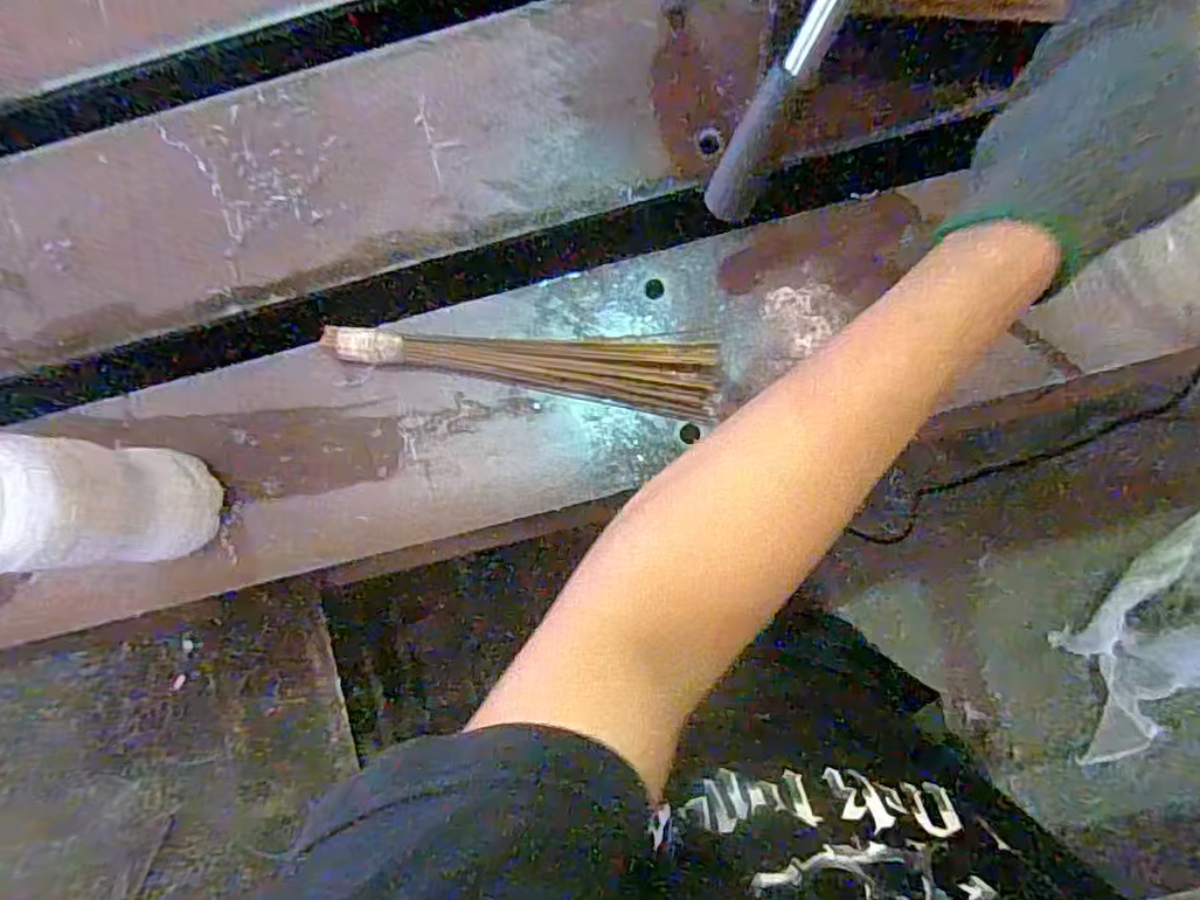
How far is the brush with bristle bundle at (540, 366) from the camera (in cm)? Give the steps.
Edges: (328, 353), (723, 373)
Physical size ≈ 26.1 cm
Size in pixels = √((723 − 328)² + (373 − 353)²) = 396 px
Focal length ≈ 700 px
Distance = focal length × physical size ÷ size in pixels = 700 × 26.1 ÷ 396 = 46.1 cm
